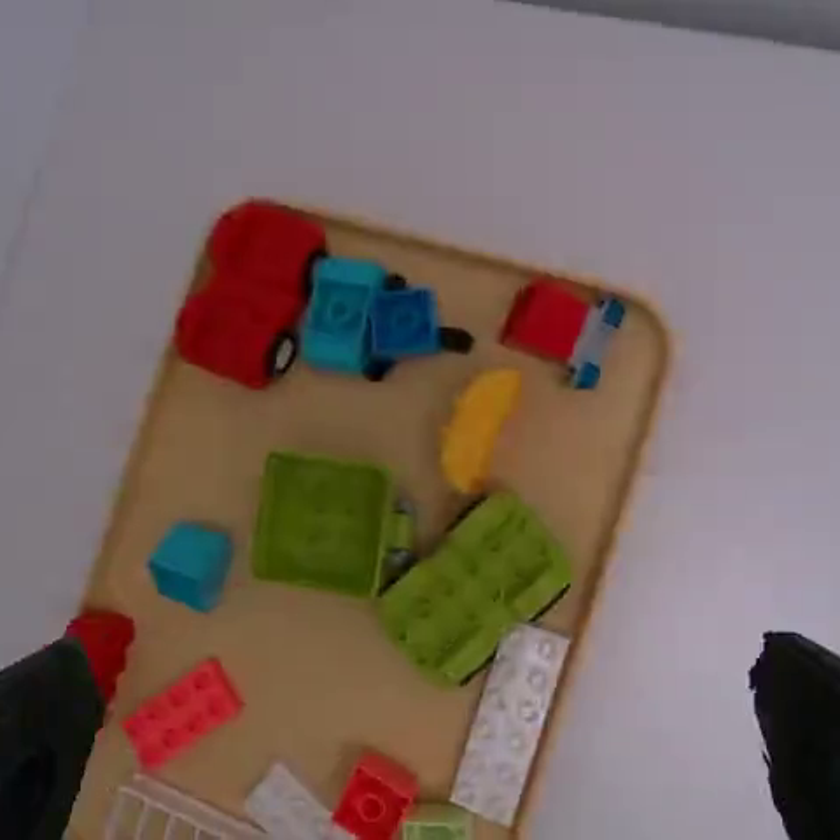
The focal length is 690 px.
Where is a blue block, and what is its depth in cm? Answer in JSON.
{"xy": [189, 564], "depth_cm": 35.5}
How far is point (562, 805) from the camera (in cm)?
33.9
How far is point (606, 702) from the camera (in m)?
0.340
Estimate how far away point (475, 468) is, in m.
0.330
